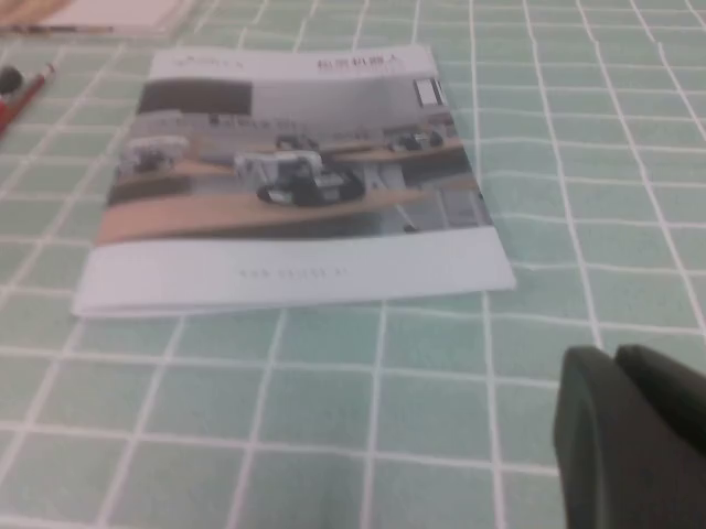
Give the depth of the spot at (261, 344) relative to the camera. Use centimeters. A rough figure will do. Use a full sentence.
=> Looking through the camera, the spot at (261, 344) is about 24cm away.
